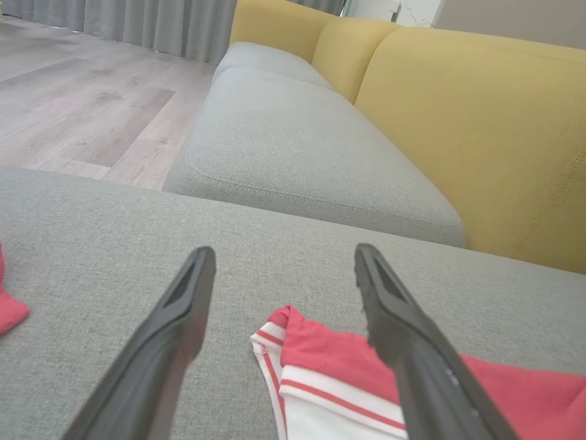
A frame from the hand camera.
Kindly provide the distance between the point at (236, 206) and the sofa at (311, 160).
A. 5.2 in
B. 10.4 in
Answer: B
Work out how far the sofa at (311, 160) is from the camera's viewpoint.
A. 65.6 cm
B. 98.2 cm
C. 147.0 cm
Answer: A
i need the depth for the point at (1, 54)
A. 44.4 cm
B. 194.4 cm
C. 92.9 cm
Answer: B
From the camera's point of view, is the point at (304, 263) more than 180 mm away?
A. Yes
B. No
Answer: A
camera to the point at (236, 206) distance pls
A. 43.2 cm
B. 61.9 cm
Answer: A
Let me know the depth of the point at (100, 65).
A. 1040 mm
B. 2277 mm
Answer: B
